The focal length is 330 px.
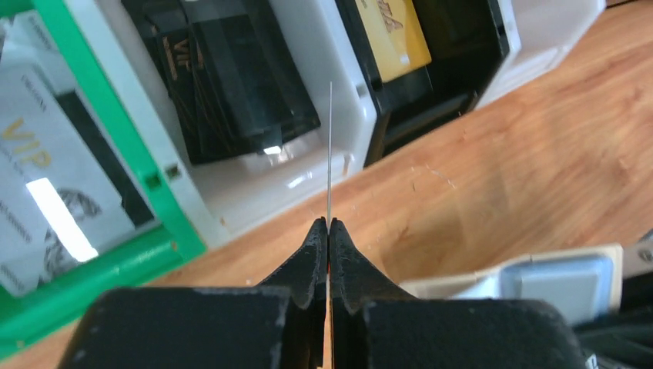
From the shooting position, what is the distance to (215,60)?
0.689 feet

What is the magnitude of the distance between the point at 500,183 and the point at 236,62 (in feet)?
0.950

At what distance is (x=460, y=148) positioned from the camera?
0.327 metres

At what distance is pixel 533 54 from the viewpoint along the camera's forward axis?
304 millimetres

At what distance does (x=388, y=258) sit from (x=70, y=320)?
233 mm

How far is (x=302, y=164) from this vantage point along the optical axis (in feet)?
0.751

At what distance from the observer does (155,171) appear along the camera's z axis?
15.4cm

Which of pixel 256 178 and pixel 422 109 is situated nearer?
pixel 256 178

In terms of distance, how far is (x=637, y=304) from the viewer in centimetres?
24.7

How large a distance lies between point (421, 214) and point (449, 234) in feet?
0.138

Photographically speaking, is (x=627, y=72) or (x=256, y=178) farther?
(x=627, y=72)

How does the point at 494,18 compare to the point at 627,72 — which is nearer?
the point at 494,18

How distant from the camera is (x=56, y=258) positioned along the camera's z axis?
189mm

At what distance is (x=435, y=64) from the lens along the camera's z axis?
286 millimetres

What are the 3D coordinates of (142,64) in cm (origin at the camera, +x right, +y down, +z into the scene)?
(-11.8, -7.6, 20.5)

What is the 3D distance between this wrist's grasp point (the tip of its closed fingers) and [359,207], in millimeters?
142

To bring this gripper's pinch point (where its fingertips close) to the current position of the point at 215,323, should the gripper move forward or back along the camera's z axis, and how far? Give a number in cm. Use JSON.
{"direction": "back", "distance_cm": 11.7}

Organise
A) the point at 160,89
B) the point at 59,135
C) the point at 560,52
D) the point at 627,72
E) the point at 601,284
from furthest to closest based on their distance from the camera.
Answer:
the point at 627,72 → the point at 560,52 → the point at 601,284 → the point at 160,89 → the point at 59,135

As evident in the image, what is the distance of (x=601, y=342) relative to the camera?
0.822 ft

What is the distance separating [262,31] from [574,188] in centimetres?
40.6

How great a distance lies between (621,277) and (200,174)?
0.304 metres

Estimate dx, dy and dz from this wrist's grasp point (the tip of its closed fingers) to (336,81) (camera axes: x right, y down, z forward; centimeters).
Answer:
(0.4, -8.2, 5.0)

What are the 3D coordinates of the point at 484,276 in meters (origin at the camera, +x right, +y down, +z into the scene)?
(0.113, 0.066, 0.246)

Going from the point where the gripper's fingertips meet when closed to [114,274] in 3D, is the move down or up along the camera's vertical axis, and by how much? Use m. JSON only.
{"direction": "down", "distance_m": 0.031}

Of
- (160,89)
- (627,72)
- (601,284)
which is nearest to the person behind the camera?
(160,89)

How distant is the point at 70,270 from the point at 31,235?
2.8cm

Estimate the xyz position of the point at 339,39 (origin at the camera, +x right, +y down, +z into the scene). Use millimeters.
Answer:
(4, -82, 183)
